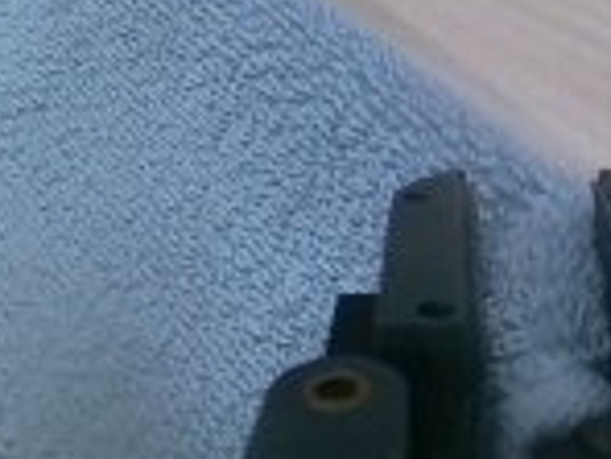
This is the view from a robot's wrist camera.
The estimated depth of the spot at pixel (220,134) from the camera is 5.7 inches.
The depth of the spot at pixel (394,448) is 2.5 inches.
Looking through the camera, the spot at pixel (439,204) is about 3.7 inches away.
